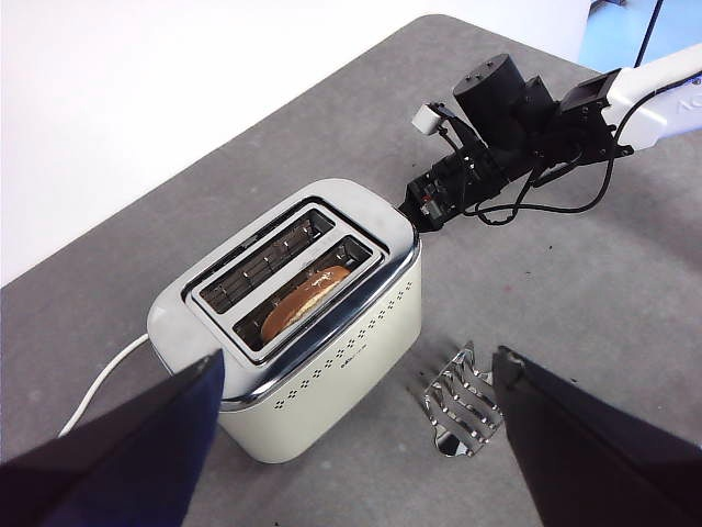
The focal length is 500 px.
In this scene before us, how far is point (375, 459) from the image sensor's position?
0.525 metres

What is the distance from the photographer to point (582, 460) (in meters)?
0.089

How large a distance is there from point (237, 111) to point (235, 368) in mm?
575

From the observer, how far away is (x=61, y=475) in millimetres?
71

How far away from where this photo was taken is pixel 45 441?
1.901 ft

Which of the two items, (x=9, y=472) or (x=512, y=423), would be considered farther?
(x=512, y=423)

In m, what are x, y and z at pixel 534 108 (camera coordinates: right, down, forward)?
(0.181, -0.161, 0.516)

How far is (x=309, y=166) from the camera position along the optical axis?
803 mm

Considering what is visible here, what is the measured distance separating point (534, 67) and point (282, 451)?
30.45 inches

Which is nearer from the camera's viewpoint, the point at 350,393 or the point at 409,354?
the point at 350,393

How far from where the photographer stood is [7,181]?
2.157ft

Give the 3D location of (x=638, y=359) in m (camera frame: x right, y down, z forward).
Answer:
(0.312, 0.106, 0.558)

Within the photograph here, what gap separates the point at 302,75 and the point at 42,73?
1.391 ft

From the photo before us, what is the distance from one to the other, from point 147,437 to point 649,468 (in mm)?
83

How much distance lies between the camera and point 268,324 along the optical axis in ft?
1.409

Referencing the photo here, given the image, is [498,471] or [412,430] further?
[412,430]

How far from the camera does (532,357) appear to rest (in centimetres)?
57.4

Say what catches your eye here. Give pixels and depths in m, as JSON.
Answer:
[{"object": "bread", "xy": [310, 292], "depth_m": 0.441}]
